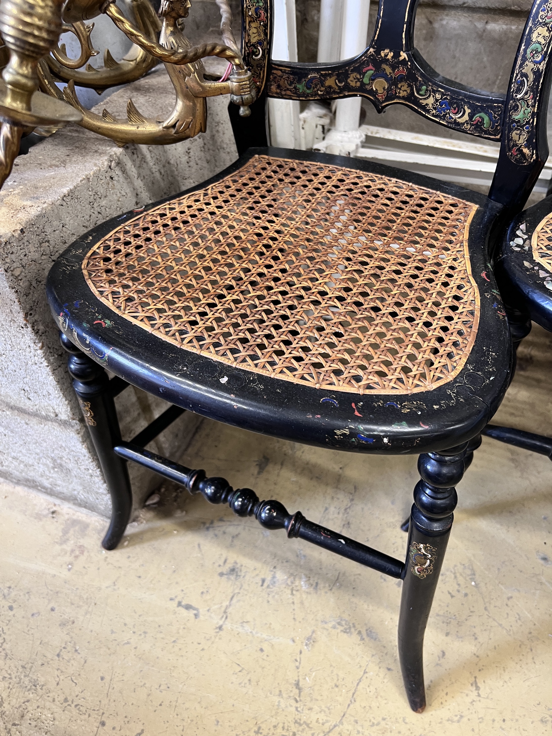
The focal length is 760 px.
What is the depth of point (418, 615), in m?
0.765
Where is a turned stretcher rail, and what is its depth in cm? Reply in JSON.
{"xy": [259, 508], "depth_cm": 79.7}
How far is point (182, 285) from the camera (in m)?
0.709
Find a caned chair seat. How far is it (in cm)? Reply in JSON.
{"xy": [303, 303], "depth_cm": 68.7}
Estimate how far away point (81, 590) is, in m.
0.975
